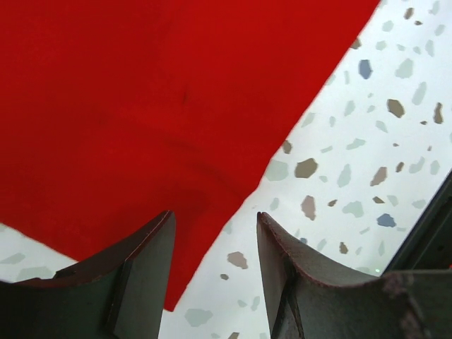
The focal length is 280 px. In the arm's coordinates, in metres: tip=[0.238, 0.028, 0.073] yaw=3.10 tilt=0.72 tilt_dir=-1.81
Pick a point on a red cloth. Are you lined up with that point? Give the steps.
Red cloth: pixel (145, 107)
Where the gripper would land if lowered vertically: (203, 191)
Gap right in the image ≈ -0.042 m
Gap up in the image ≈ 0.062 m
Image right, in the arm's axes = (cos(yaw), sin(yaw)) = (cos(3.10), sin(3.10)) = (-0.999, 0.042)
Image up, in the arm's axes = (-sin(yaw), cos(yaw)) = (-0.042, -0.999)
Move = gap right · image right + gap up · image up = -0.042 · (-0.999, 0.042) + 0.062 · (-0.042, -0.999) = (0.039, -0.064) m
Goal = tip + move = (0.238, 0.028) + (0.039, -0.064) = (0.277, -0.036) m
Distance to move = √(0.039² + (-0.064)²) = 0.075 m
Lined up (within 0.02 m)? 0.075 ≥ 0.02, so no
